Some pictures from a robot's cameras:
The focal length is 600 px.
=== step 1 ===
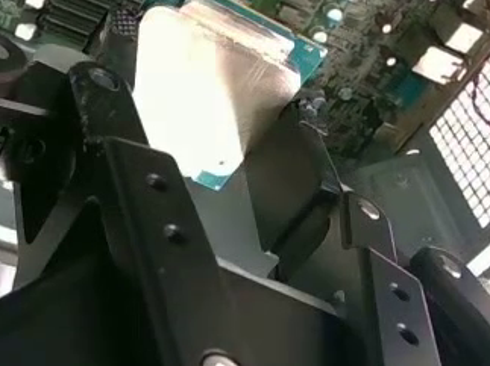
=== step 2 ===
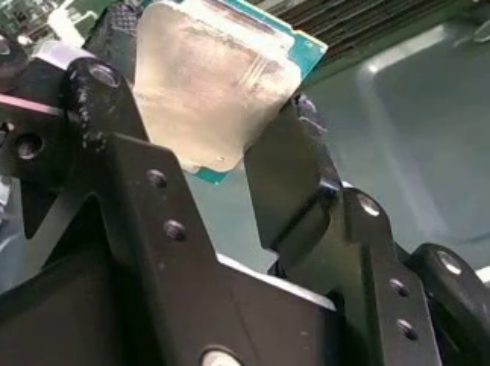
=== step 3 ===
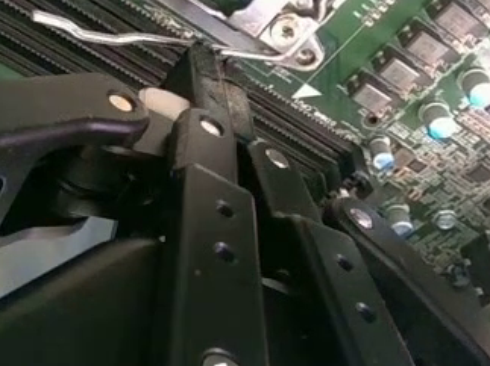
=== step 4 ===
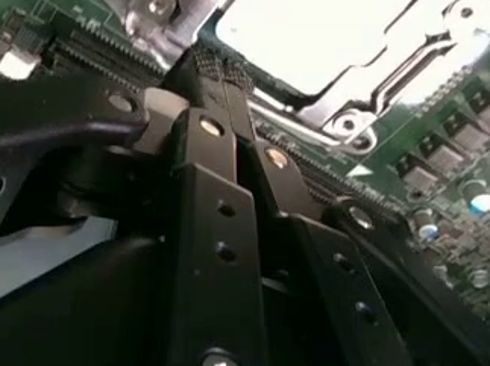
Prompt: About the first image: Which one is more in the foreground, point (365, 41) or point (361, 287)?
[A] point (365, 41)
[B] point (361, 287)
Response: [B] point (361, 287)

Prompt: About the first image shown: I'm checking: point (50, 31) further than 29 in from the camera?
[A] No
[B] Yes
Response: [A] No

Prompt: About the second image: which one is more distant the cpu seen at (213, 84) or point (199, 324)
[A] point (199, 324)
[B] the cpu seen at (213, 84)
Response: [B] the cpu seen at (213, 84)

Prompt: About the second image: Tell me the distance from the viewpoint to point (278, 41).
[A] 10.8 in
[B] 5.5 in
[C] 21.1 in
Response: [B] 5.5 in

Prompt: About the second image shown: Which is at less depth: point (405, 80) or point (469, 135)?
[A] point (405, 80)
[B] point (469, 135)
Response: [B] point (469, 135)

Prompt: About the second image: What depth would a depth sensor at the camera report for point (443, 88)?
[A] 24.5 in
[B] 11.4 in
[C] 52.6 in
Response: [B] 11.4 in

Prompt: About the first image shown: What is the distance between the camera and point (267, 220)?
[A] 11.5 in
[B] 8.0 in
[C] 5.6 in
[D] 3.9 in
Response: [C] 5.6 in

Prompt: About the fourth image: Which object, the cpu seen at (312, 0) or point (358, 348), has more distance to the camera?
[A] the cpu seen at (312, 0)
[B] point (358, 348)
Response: [A] the cpu seen at (312, 0)

